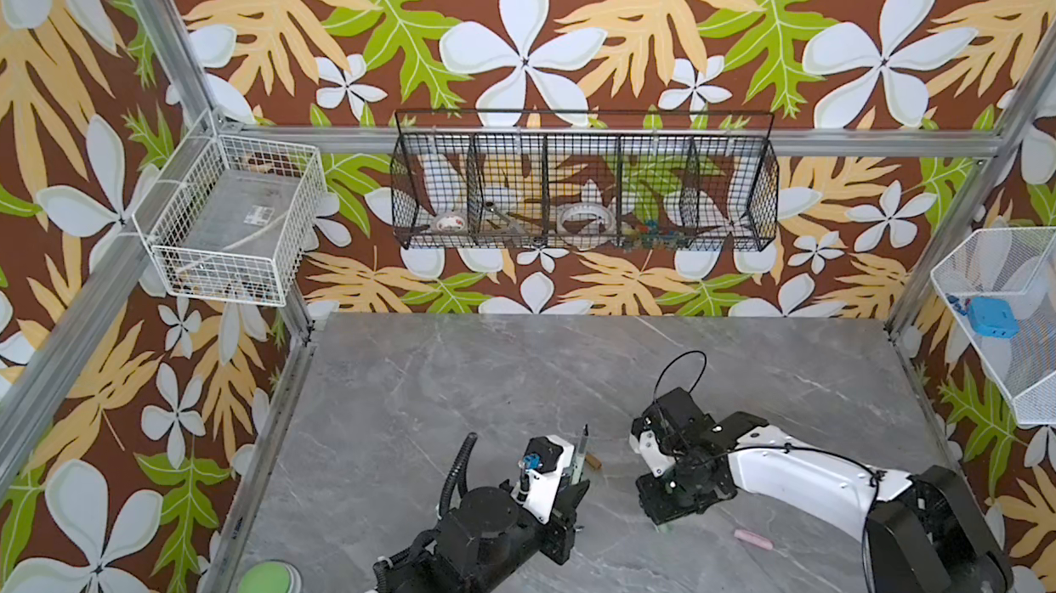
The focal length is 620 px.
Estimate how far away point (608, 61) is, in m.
0.875
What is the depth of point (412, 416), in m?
1.100
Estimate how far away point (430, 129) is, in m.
0.935
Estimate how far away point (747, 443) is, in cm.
65.0
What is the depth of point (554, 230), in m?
0.978
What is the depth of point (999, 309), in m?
0.880
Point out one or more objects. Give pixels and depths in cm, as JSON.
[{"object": "green push button", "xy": [269, 590], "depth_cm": 87.7}, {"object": "black wire basket", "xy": [476, 177], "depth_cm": 98.4}, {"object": "blue object in basket", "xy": [991, 317], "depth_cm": 87.1}, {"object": "aluminium left corner post", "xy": [173, 43], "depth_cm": 82.9}]
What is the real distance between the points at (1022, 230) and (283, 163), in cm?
112.6
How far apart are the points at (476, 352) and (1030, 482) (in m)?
0.923
